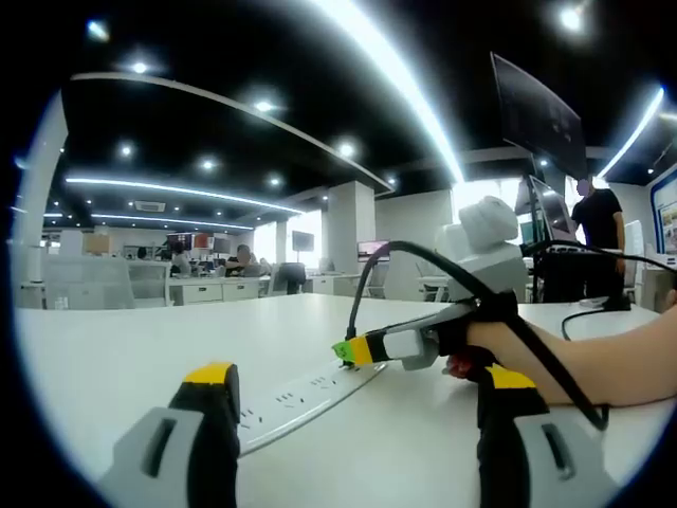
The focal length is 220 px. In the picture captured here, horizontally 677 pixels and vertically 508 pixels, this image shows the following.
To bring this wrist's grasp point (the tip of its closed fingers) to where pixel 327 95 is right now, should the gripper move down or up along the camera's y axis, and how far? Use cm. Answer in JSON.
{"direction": "up", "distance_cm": 207.7}

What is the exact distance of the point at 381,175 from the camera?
4.327 metres

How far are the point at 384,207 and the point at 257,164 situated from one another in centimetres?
318.3

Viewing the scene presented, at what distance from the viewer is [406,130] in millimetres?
2927

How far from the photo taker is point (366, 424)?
0.132m

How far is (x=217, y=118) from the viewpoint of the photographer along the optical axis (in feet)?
7.206

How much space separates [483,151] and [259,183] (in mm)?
4618

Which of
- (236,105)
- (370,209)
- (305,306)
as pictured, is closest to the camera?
(305,306)

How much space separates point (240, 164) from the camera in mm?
3590

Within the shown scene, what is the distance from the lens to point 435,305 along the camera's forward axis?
24.09 inches

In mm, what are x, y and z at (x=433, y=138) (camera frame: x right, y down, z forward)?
(1277, -1978, 3052)

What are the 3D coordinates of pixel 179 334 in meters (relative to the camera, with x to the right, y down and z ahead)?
(-0.304, 0.129, 0.284)

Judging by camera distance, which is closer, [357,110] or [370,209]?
[357,110]

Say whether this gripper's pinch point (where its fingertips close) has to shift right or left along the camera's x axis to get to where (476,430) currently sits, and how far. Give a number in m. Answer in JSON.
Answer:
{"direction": "right", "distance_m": 0.089}

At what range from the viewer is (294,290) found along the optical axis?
2.232 m

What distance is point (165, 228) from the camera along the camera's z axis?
495.4cm

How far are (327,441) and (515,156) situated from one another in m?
4.498

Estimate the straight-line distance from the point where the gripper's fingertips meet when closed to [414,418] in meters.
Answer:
0.086

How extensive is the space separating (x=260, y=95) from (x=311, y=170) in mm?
2276

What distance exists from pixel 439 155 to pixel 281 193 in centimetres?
373.9

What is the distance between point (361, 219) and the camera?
14.242ft

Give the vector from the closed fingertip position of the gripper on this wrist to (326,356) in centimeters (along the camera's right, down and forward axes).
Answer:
(-3.4, 7.4, 14.8)

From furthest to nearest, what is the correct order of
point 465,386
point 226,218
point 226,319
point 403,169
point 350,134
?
point 226,218, point 403,169, point 350,134, point 226,319, point 465,386

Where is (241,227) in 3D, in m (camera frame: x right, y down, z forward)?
(-3.387, -1.019, 6.083)

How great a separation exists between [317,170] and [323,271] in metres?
2.081

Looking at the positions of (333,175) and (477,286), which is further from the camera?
(333,175)

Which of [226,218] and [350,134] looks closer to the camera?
[350,134]
